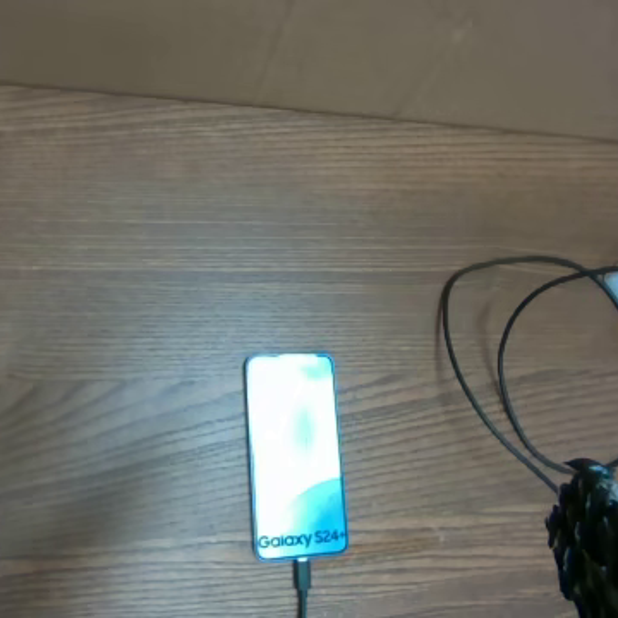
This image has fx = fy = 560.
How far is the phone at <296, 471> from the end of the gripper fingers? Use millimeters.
I estimate 362 millimeters.
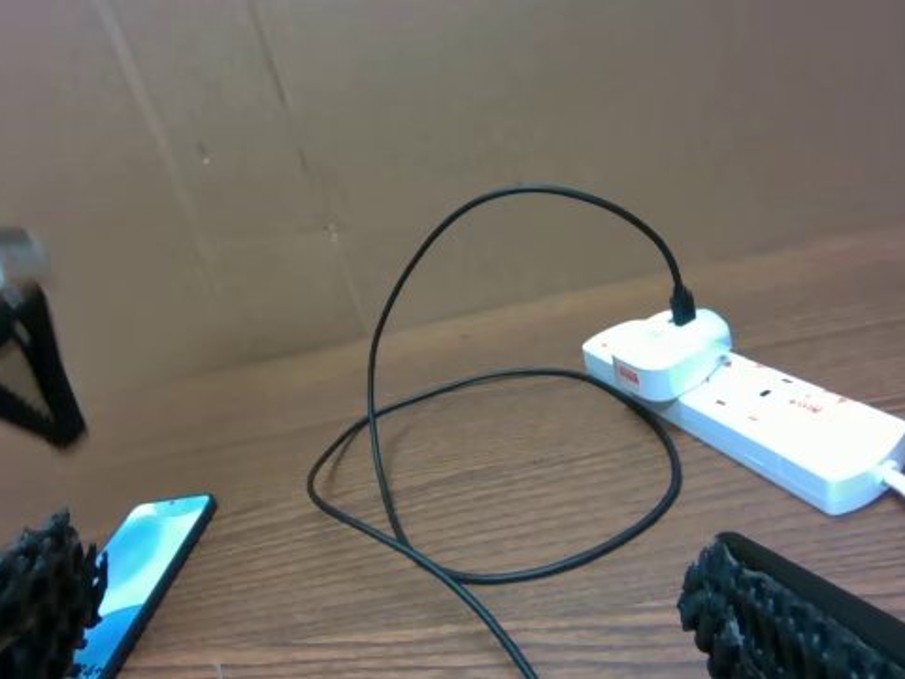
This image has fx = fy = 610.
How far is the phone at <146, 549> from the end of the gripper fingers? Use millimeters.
I estimate 396 millimeters.
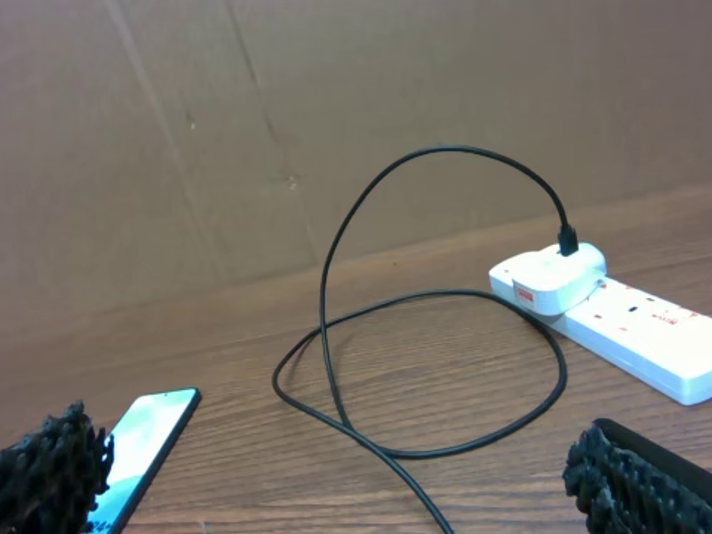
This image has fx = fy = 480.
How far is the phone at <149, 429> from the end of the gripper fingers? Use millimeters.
I estimate 394 millimeters.
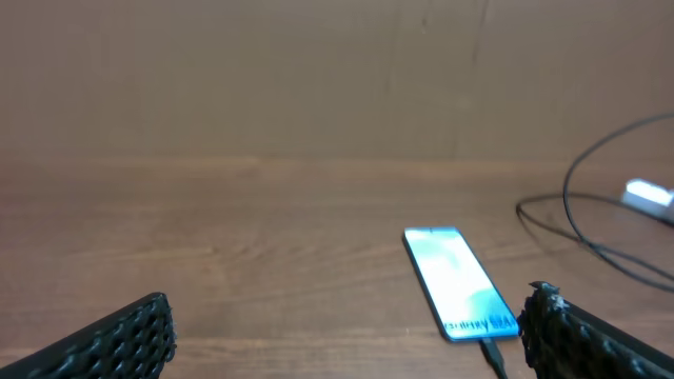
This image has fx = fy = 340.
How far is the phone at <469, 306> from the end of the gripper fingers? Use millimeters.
I estimate 285 millimeters.
